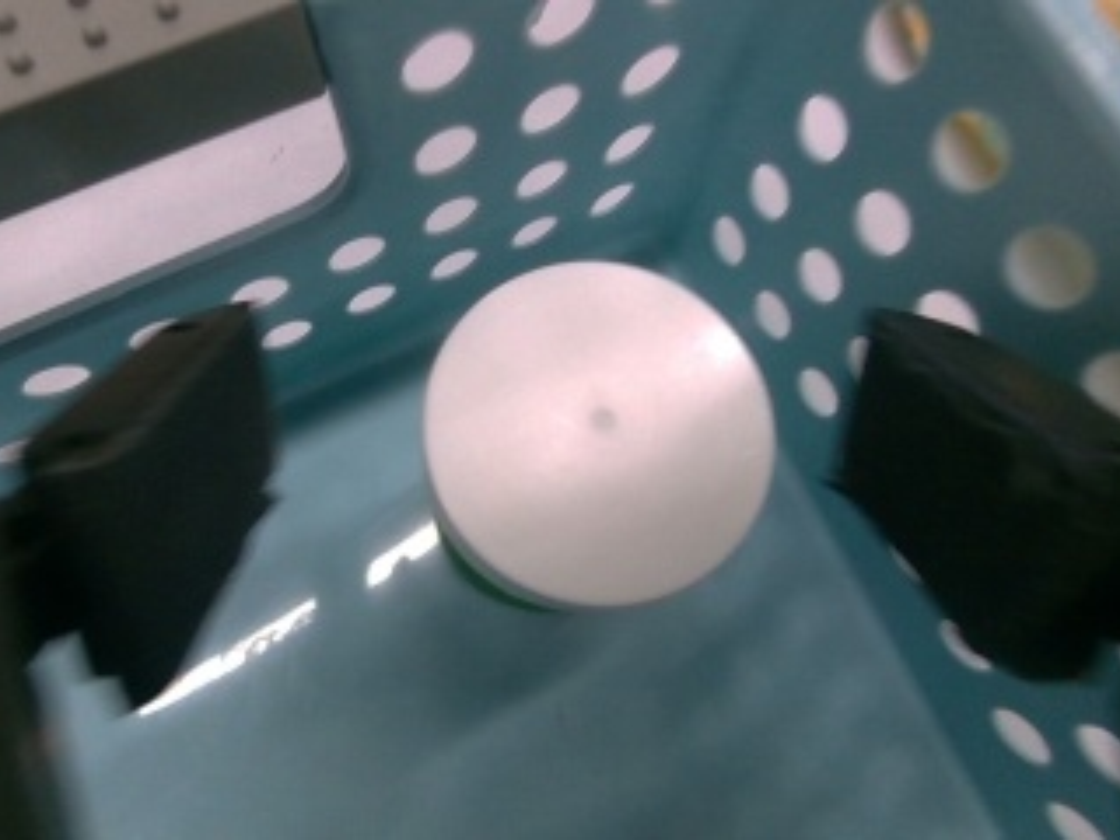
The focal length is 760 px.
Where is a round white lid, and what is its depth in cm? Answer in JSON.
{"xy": [600, 435], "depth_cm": 8.7}
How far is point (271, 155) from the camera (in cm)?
15.4
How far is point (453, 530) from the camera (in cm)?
8.7
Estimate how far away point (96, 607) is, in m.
0.06
